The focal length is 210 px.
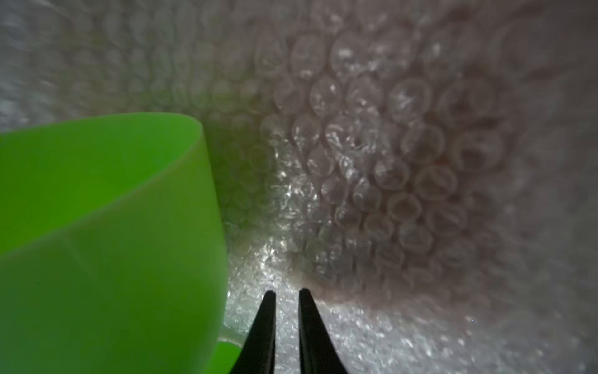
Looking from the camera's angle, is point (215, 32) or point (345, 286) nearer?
point (215, 32)

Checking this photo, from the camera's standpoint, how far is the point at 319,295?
10.4 cm

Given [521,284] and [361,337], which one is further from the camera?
[361,337]

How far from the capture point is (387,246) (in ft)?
0.258

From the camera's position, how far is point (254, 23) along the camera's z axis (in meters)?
0.059

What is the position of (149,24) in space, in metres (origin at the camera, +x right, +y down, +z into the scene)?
(-0.045, -0.048, 0.068)

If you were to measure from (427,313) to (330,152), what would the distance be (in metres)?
0.076

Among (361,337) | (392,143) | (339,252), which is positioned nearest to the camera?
(392,143)

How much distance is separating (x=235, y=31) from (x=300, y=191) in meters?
0.052

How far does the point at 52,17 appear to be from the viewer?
2.96 inches

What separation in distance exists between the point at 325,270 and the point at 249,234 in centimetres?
3.9

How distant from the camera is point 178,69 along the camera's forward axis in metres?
0.071

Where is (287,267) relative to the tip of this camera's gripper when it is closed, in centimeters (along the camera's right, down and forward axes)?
(-0.2, -1.3, 0.7)

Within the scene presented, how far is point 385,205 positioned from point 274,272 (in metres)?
0.064

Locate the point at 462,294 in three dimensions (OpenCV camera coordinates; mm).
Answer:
(64, 38, 77)

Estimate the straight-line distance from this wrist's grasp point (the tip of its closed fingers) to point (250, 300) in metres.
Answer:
0.041

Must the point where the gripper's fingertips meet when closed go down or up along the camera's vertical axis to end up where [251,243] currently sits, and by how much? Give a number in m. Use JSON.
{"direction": "up", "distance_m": 0.024}

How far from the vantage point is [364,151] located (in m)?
0.066

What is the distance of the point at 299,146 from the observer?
0.235ft

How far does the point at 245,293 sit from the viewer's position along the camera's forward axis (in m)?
0.124

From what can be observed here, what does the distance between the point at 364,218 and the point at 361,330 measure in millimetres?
65

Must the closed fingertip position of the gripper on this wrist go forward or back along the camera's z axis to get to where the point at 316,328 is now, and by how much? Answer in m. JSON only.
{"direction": "back", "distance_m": 0.025}

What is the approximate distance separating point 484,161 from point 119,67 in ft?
0.402

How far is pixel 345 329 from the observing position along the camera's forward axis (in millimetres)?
109

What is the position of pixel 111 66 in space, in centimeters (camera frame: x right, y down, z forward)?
(-6.6, -4.1, 7.7)

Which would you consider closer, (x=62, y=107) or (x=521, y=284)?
(x=521, y=284)

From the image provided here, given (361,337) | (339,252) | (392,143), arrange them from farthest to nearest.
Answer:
1. (361,337)
2. (339,252)
3. (392,143)
